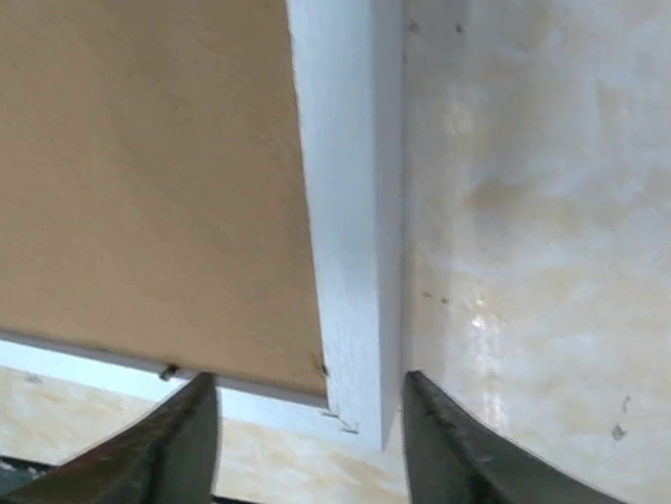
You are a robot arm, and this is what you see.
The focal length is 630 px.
the brown board seen at (7,147) distance from fingertips: 12 cm
